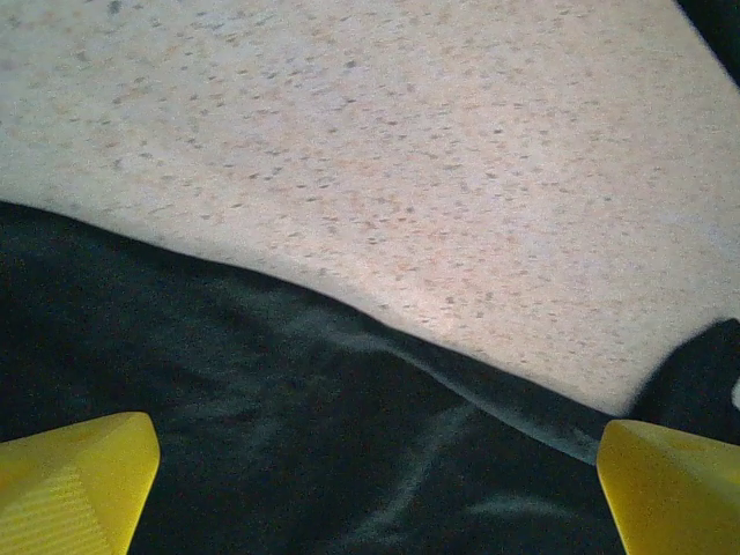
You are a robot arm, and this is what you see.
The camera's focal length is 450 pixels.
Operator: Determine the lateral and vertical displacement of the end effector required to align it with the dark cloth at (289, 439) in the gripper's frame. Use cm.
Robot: 3.8 to the left; 8.0 down
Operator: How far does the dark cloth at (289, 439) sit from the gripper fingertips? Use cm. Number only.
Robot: 11.5
